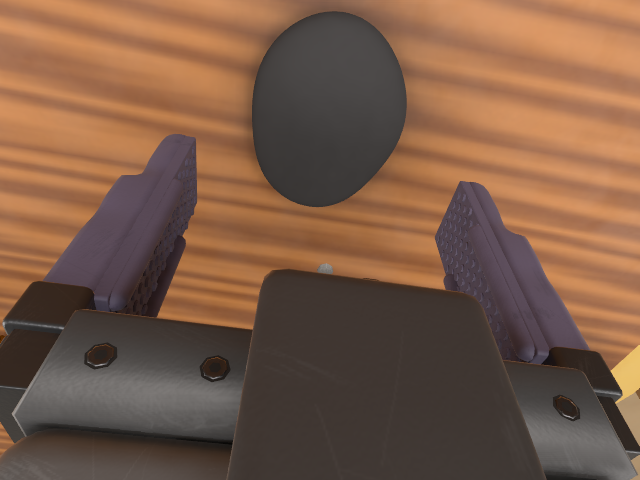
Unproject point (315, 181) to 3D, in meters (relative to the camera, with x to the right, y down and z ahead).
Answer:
(-0.003, -0.037, 0.263)

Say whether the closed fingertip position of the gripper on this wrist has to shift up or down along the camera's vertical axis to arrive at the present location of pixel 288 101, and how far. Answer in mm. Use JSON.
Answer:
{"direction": "up", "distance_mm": 56}

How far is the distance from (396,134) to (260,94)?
0.080 metres

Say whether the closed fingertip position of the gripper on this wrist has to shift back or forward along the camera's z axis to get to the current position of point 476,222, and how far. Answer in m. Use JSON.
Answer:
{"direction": "back", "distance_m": 0.022}

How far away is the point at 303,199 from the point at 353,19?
0.116 m

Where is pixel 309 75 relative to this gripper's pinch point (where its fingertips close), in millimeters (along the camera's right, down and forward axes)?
(-7, -66, 56)

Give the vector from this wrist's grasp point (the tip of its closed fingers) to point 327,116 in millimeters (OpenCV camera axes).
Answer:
(2, -48, 68)

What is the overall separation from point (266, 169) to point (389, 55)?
10.3 cm

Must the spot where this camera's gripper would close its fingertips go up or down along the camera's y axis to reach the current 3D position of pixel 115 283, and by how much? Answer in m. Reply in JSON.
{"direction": "down", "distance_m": 0.028}

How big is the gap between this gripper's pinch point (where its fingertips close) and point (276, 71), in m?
0.096

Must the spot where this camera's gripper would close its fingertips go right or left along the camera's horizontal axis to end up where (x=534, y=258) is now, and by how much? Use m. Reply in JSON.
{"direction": "right", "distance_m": 0.061}

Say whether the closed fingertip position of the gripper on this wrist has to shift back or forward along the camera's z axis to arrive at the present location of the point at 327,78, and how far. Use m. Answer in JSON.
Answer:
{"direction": "forward", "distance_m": 0.055}

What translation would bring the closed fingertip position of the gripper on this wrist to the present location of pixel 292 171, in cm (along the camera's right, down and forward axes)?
(-1.9, -2.4, 10.3)

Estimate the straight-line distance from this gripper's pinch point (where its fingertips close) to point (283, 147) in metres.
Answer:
0.100

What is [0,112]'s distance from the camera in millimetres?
267

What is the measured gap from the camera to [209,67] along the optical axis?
0.805ft

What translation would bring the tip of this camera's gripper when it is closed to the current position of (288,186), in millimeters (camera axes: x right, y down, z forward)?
(-23, -17, 116)

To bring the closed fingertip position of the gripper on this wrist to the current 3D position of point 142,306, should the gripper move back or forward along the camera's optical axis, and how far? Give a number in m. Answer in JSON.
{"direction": "back", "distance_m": 0.046}

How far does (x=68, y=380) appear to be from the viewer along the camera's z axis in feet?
0.202

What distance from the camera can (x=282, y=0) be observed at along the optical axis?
222 mm
